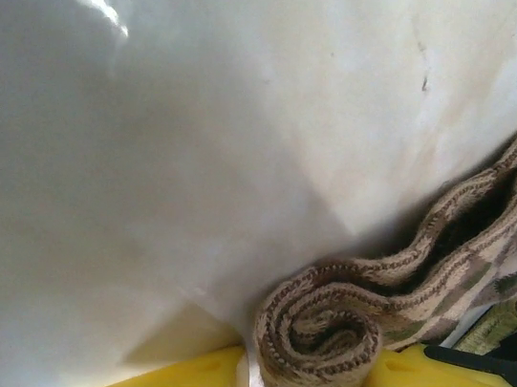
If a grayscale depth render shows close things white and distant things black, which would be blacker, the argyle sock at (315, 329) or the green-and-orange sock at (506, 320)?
The green-and-orange sock.
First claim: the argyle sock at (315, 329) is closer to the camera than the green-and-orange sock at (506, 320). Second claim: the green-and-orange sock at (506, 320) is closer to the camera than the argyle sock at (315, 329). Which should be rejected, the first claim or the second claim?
The second claim.
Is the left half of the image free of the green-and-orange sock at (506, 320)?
Yes.
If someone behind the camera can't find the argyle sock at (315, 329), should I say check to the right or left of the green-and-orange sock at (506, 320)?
Left.
